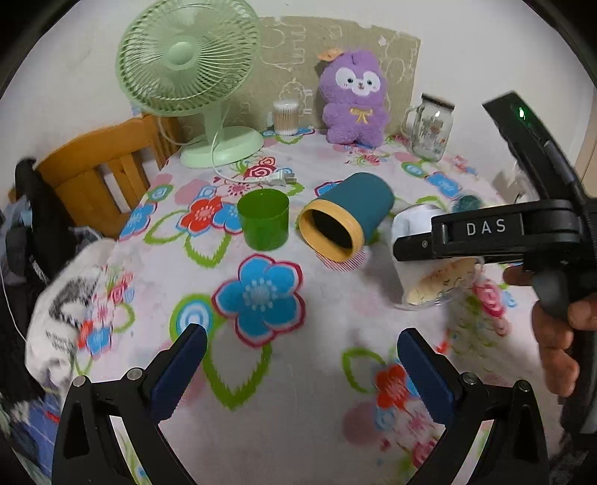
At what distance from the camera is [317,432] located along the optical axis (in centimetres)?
13.3

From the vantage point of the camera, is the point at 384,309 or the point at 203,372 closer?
the point at 203,372

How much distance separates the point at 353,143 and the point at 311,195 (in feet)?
0.734

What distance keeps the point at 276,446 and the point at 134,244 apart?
28.5 centimetres

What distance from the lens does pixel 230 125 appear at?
458 millimetres

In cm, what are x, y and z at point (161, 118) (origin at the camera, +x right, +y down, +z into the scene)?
(-30.7, -31.2, 36.5)

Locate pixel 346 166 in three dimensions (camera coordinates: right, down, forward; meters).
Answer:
(0.077, -0.159, 0.361)

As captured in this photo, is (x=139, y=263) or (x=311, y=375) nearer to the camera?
(x=311, y=375)

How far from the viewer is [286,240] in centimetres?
25.0

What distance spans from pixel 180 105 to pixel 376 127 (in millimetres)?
359

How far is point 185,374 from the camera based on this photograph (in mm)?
82

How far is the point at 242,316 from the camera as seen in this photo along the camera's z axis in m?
0.194

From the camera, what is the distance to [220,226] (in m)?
0.266

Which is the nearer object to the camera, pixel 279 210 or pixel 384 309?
pixel 384 309

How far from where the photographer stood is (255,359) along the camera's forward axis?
6.71 inches

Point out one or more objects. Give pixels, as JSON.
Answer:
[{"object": "green cup", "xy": [263, 218]}]

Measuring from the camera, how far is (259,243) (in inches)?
9.19

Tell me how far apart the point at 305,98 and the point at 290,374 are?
0.523 metres
